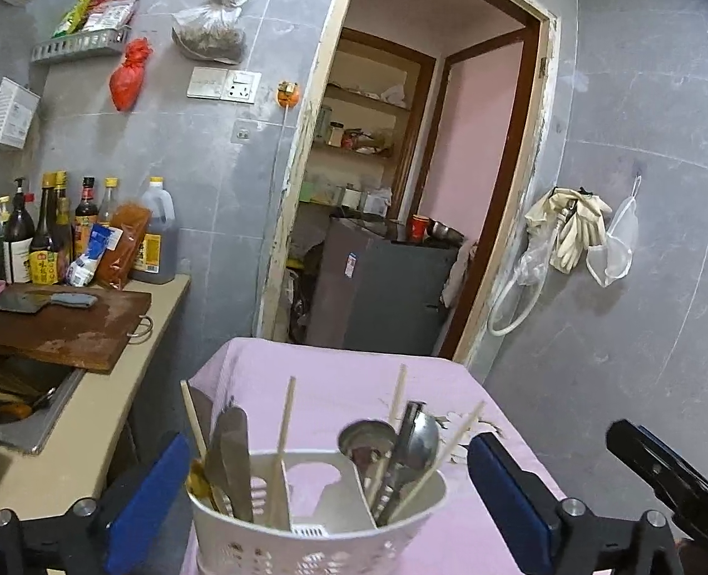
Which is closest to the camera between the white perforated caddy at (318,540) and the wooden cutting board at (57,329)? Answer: The white perforated caddy
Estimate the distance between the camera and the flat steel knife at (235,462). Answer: 186 mm
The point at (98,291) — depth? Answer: 553 mm
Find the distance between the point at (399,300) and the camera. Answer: 1454 mm
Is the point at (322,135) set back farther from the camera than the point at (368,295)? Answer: Yep
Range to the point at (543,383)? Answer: 953 mm
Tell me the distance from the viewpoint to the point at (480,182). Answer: 1495 mm
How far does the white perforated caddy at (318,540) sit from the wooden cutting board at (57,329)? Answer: 517 mm
